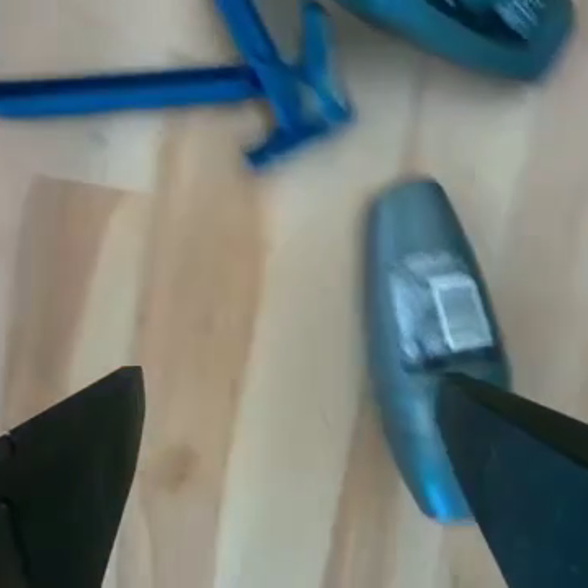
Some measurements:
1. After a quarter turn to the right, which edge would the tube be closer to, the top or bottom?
Bottom.
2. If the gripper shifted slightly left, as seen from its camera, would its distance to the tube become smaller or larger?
Larger.
